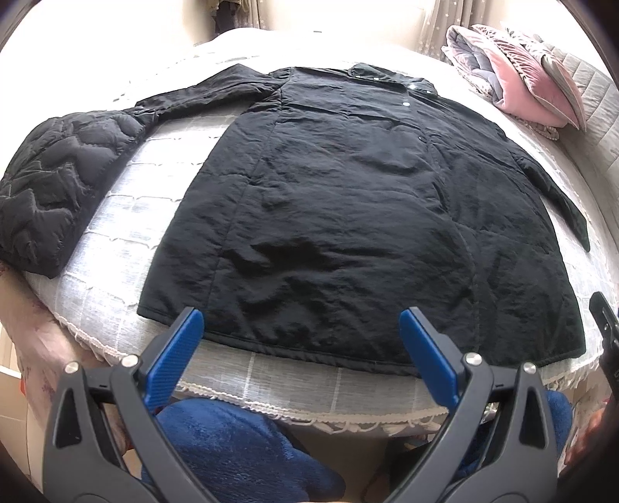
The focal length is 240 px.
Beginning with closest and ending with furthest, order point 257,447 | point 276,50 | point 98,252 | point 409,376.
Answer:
point 257,447 < point 409,376 < point 98,252 < point 276,50

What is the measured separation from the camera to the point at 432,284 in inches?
7.61

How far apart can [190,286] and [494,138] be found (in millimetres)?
669

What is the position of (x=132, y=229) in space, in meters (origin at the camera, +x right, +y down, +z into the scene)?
(-0.217, -0.025, 0.251)

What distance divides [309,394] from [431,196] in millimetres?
261

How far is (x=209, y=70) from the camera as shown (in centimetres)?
54.2

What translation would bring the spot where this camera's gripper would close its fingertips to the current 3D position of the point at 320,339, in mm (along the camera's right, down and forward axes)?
(14, 33, 41)

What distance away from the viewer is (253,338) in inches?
6.96

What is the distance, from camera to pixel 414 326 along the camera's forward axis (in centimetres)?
9.6

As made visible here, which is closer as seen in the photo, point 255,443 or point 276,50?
point 255,443

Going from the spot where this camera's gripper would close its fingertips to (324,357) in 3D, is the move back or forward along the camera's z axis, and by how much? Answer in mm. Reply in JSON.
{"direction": "forward", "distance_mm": 36}

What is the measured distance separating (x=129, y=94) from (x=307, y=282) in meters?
0.806

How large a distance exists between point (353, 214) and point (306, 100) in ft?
0.890

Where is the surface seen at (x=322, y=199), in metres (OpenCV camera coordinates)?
(0.021, -0.051, 0.245)

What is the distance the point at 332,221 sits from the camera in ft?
0.743

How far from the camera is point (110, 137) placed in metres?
0.259

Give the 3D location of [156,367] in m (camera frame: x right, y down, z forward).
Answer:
(-0.052, 0.042, 0.067)

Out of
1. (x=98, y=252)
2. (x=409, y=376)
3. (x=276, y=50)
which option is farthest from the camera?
(x=276, y=50)

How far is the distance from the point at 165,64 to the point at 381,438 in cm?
121.0

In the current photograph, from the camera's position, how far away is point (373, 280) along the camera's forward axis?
7.54 inches

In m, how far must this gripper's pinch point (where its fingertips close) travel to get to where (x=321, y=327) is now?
0.054

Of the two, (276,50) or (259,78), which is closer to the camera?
(259,78)

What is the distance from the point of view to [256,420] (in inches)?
5.72

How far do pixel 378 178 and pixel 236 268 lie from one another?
19.7 centimetres

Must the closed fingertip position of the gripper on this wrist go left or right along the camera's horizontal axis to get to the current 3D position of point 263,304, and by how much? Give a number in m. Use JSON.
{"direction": "left", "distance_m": 0.031}

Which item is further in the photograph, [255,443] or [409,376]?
[409,376]

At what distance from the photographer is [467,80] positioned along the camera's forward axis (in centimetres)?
78.3
